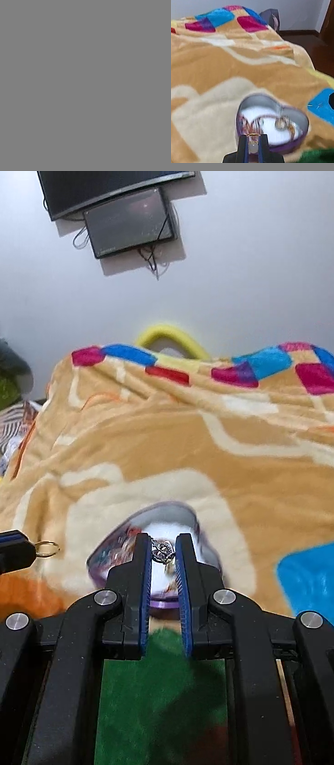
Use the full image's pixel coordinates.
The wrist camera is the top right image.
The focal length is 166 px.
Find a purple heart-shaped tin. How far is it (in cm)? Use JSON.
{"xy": [275, 113], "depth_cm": 24.3}
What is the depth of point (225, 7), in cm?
66.9
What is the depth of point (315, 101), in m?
0.294
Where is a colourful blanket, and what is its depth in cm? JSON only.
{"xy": [179, 91], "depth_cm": 25.1}
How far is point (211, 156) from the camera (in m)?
0.195
